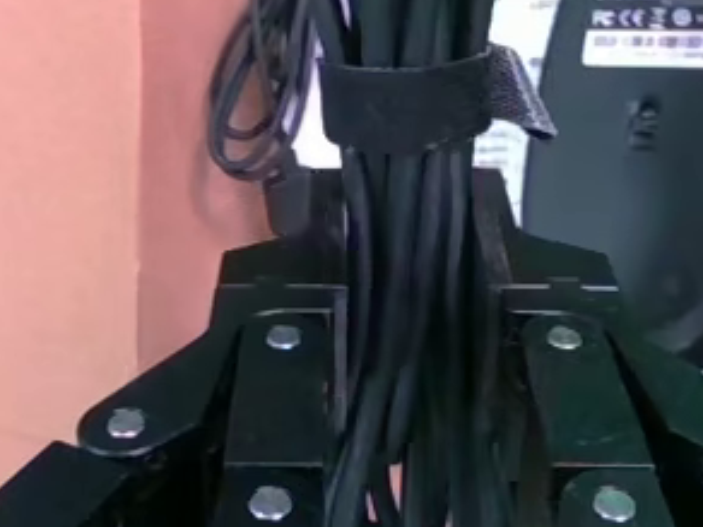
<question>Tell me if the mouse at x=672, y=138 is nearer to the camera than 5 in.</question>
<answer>No.</answer>
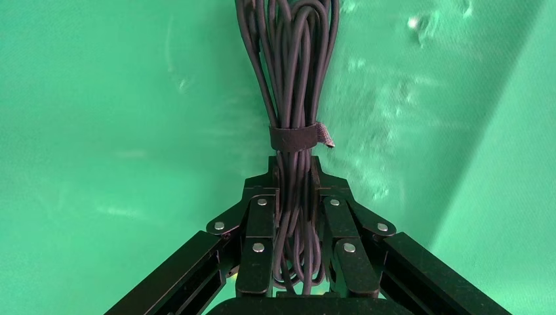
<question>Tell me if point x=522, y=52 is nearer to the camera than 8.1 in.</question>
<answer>Yes.</answer>
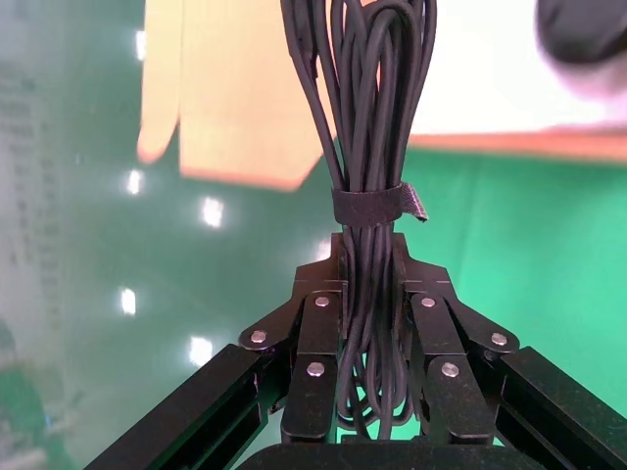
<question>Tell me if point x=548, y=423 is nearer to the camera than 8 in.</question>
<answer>Yes.</answer>
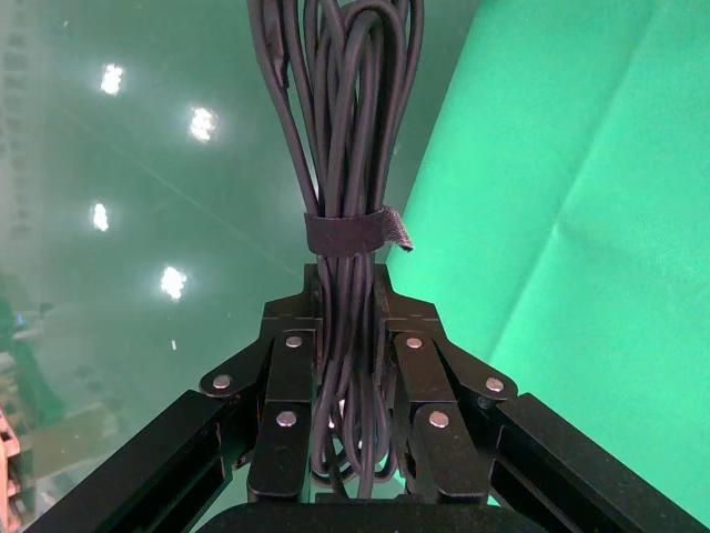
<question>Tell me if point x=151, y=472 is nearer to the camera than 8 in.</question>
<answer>Yes.</answer>
